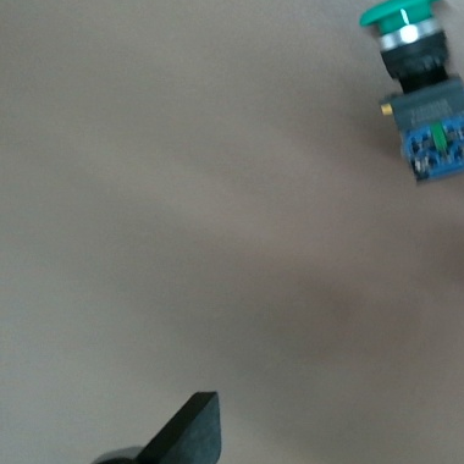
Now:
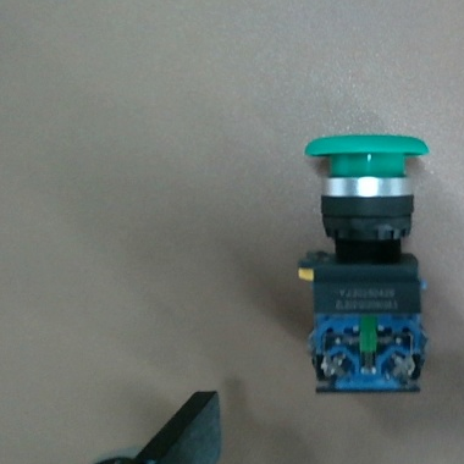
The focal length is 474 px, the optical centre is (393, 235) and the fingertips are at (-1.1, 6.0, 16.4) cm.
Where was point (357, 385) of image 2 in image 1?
[440, 170]
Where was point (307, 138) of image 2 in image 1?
[358, 14]
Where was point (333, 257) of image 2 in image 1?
[402, 92]
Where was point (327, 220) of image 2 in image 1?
[389, 67]
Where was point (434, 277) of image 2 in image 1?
out of view
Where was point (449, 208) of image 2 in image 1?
out of view
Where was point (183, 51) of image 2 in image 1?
out of view
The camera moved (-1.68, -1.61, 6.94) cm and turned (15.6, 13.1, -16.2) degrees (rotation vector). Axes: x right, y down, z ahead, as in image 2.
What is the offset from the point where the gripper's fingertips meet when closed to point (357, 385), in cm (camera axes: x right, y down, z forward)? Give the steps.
In image 1: (440, 170)
Lens distortion: small
Without the rotation = (440, 170) rotated by (-15.6, -13.1, 16.2) degrees = (330, 299)
Shift in y = 299 - 385 = -86 px
Pixels from centre = 299 - 235 = 64 px
Depth = (focal length * move down - pixels from centre * move ahead) / shift = (474 * (-1.61) - 64 * 6.94) / (-86) = (-763.14 - 444.16) / (-86) = -1207.3 / (-86) = 14.0 cm
Right of the camera = (x - centre x) * depth / focal length = (357 - 393) * 14.0 / 474 = -1.1 cm
Down from the camera = (y - centre y) * depth / focal length = (385 - 235) * 14.0 / 474 = 4.4 cm
From the fingertips = (right, down, depth) - fingertips = (-1.1, 4.4, 14.0) - (-1.1, 6.0, 16.4) = (0.0, -1.6, -2.4) cm
Between the fingers? maybe
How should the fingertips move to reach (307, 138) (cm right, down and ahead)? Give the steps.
In image 1: (358, 14)
Lens distortion: small, but the point shifts too little to triangulate reliably
Estimated depth ~ 16.3 cm
Right of the camera = (x - centre x) * depth / focal length = (307 - 393) * 16.3 / 474 = -3.0 cm
Down from the camera = (y - centre y) * depth / focal length = (138 - 235) * 16.3 / 474 = -3.3 cm
From the fingertips = (right, down, depth) - fingertips = (-3.0, -3.3, 16.3) - (-1.1, 6.0, 16.4) = (-1.9, -9.3, -0.1) cm
Between the fingers? no
